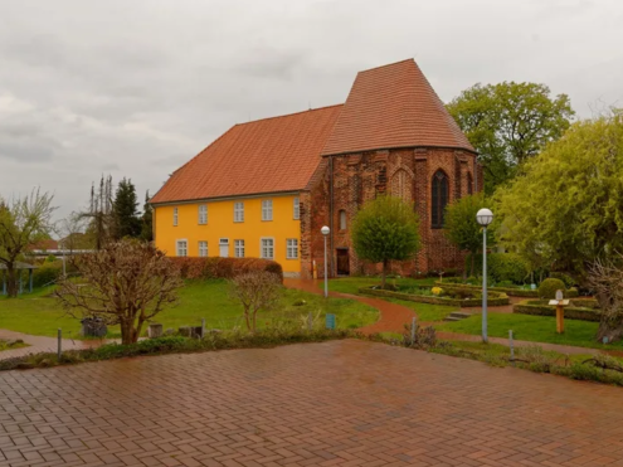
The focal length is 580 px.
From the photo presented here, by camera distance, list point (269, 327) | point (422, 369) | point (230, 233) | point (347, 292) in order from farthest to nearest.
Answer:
1. point (230, 233)
2. point (347, 292)
3. point (269, 327)
4. point (422, 369)

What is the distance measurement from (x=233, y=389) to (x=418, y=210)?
26.1 m

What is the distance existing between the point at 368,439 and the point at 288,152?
1354 inches

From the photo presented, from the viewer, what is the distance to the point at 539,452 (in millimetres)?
6091

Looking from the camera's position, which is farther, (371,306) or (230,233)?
(230,233)

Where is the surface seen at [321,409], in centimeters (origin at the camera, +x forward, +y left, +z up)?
(802, -14, -243)

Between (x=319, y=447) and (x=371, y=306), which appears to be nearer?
(x=319, y=447)

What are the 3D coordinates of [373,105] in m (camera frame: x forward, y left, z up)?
(37.62, -4.02, 8.33)

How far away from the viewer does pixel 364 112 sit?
124ft

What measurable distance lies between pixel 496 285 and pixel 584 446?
2399 cm

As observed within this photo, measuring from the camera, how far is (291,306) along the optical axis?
24.0m

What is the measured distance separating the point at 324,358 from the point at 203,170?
35.0 meters

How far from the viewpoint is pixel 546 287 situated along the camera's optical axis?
24.6 meters

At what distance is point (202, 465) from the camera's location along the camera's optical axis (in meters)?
5.91

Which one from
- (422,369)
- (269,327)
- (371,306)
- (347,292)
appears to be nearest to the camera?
(422,369)

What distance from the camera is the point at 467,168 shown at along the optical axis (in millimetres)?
35242

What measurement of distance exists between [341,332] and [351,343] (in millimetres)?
1056

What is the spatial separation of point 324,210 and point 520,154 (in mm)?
18094

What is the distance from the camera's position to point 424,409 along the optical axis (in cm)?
797

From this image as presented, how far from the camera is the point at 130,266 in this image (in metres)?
12.2

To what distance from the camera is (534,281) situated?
30.0 meters

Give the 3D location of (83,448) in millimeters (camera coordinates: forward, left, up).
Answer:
(6424, 2438, -2313)

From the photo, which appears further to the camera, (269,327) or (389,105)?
(389,105)
